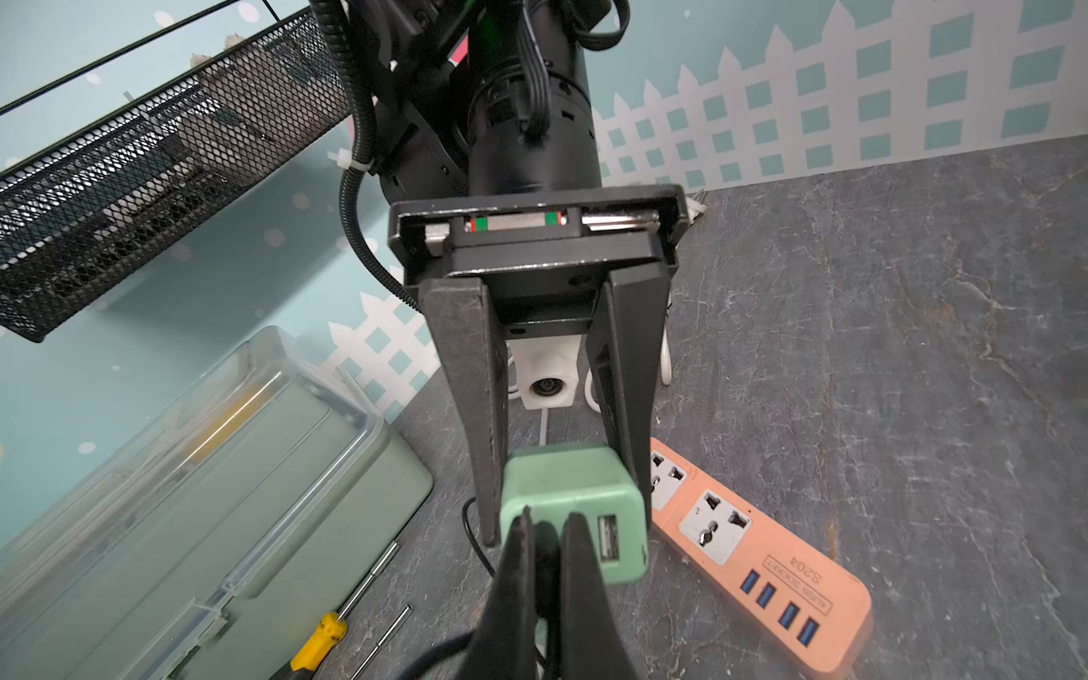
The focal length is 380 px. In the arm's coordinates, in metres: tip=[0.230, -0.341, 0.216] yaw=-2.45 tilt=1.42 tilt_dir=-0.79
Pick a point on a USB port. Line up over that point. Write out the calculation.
USB port: at (608, 539)
Where the gripper would land: below the image
Offset right in the image ≈ 0.009 m
Offset up in the image ≈ 0.005 m
Image right, in the arm's axes = (cos(yaw), sin(yaw)) = (cos(-2.45), sin(-2.45)) = (-0.770, -0.638)
Image up, in the arm's axes = (-sin(yaw), cos(yaw)) = (0.638, -0.770)
Move = offset right · image right + offset up · image up = 0.009 · (-0.770, -0.638) + 0.005 · (0.638, -0.770) = (-0.004, -0.010) m
New position = tip + move = (0.230, -0.341) + (-0.004, -0.010) = (0.226, -0.351) m
Length of the move = √((-0.004)² + (-0.010)²) = 0.011 m
Already lined up (within 0.02 m)? 0.011 < 0.02, so yes
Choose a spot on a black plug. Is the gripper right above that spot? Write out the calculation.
Black plug: at (547, 550)
Where the gripper would land: below the image
Offset right in the image ≈ 0.002 m
Offset up in the image ≈ -0.004 m
Image right, in the arm's axes = (cos(yaw), sin(yaw)) = (cos(-2.45), sin(-2.45)) = (-0.770, -0.638)
Image up, in the arm's axes = (-sin(yaw), cos(yaw)) = (0.638, -0.770)
Move = offset right · image right + offset up · image up = 0.002 · (-0.770, -0.638) + (-0.004) · (0.638, -0.770) = (-0.004, 0.002) m
New position = tip + move = (0.230, -0.341) + (-0.004, 0.002) = (0.226, -0.339) m
Length of the move = √((-0.004)² + 0.002²) = 0.004 m
Lined up (within 0.02 m)? 0.004 < 0.02, so yes
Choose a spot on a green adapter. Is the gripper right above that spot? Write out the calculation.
Green adapter: at (574, 479)
Where the gripper would land: below the image
Offset right in the image ≈ 0.006 m
Offset up in the image ≈ 0.017 m
Image right, in the arm's axes = (cos(yaw), sin(yaw)) = (cos(-2.45), sin(-2.45)) = (-0.770, -0.638)
Image up, in the arm's axes = (-sin(yaw), cos(yaw)) = (0.638, -0.770)
Move = offset right · image right + offset up · image up = 0.006 · (-0.770, -0.638) + 0.017 · (0.638, -0.770) = (0.006, -0.017) m
New position = tip + move = (0.230, -0.341) + (0.006, -0.017) = (0.236, -0.358) m
Length of the move = √(0.006² + (-0.017)²) = 0.018 m
Lined up (within 0.02 m)? 0.018 < 0.02, so yes
